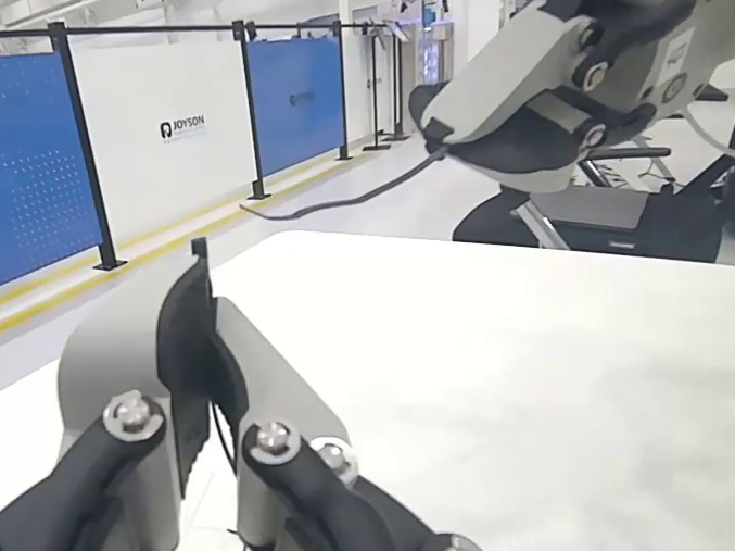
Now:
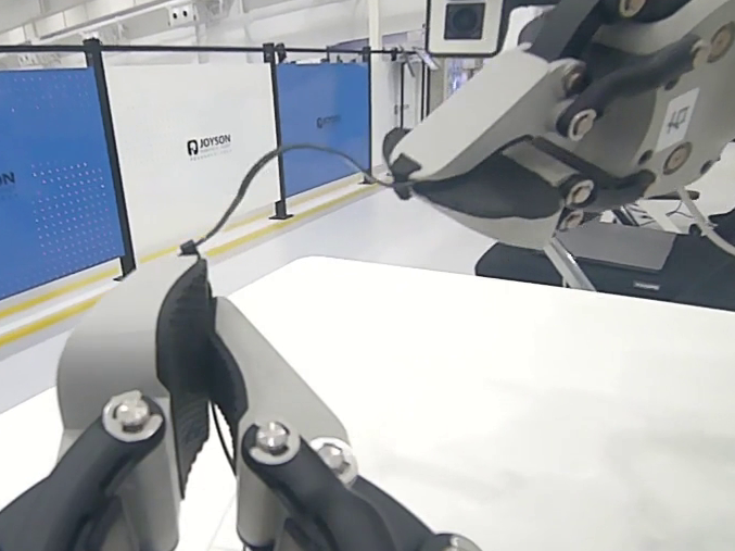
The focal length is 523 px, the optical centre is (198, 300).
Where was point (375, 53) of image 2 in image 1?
[345, 28]
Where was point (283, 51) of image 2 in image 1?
[254, 29]
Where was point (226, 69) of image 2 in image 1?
[196, 48]
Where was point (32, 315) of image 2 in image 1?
[12, 309]
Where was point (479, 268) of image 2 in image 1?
[457, 235]
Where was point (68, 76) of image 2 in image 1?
[35, 62]
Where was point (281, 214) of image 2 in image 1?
[259, 194]
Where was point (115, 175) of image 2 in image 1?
[89, 162]
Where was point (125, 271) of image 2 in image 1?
[105, 259]
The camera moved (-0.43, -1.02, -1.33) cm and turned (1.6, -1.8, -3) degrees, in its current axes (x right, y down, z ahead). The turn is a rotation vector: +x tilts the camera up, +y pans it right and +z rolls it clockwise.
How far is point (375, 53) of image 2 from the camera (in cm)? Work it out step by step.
In image 1: (345, 28)
Lens distortion: small
Corrected for the turn = (345, 28) rotated by (-1.6, 1.8, 3) degrees = (374, 52)
Shift in x = 374 − 375 = -1 px, too small to triangulate
Estimated depth ≈ 416.9 cm
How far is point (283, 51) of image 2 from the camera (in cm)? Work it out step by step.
In image 1: (254, 29)
Lens distortion: small
Corrected for the turn = (254, 29) rotated by (-1.6, 1.8, 3) degrees = (283, 50)
Shift in y = 50 − 51 = -1 px, too small to triangulate
Estimated depth ≈ 356.9 cm
